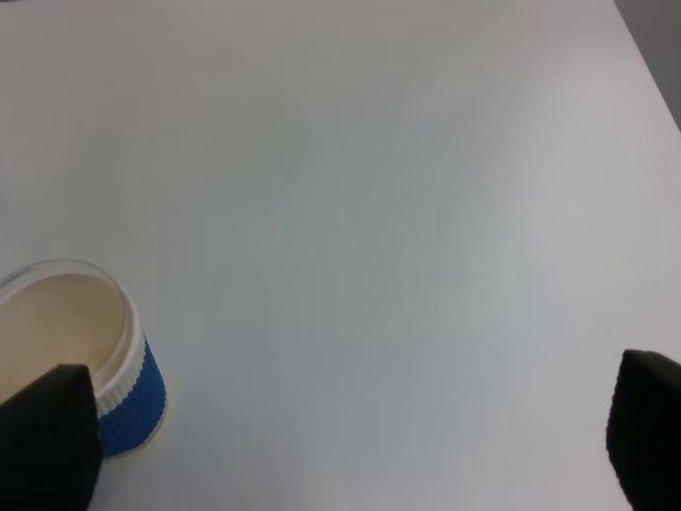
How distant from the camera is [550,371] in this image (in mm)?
366

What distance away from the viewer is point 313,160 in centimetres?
47.3

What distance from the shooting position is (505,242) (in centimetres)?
42.3

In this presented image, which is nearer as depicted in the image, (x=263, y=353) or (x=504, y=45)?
(x=263, y=353)

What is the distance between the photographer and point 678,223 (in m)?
0.428

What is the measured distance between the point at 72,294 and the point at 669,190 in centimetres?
38.6

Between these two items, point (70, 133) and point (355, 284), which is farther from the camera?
point (70, 133)

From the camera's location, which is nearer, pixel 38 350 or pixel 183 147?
pixel 38 350

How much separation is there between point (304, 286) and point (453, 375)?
0.351 ft

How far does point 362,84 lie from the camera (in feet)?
1.719

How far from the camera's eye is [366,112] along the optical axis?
1.654 ft

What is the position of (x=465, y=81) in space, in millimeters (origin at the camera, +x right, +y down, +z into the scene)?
(104, -144, 524)

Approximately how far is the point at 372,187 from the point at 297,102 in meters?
0.110

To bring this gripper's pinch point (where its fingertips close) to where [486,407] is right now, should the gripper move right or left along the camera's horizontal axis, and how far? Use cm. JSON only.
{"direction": "right", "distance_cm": 7.7}

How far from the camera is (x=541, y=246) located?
0.420 meters

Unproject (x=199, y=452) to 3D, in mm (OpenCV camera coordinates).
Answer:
(-73, 103, 342)

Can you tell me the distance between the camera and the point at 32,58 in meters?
0.556

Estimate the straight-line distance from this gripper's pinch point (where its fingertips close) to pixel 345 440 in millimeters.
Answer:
234

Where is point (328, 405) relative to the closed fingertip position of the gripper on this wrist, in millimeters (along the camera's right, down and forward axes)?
(-10, 50, 237)

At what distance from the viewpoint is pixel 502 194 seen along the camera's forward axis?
448 millimetres

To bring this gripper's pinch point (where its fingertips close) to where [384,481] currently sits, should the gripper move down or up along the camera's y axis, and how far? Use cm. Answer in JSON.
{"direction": "down", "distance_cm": 8.3}

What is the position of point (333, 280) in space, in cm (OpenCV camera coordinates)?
(-0.3, 1.4, 40.7)

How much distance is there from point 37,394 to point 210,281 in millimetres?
310

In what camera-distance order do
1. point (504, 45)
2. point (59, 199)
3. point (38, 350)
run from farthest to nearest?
point (504, 45) > point (59, 199) > point (38, 350)

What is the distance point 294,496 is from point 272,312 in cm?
11.1

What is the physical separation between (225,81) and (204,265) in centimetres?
18.9

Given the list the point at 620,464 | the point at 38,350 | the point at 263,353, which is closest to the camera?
the point at 620,464
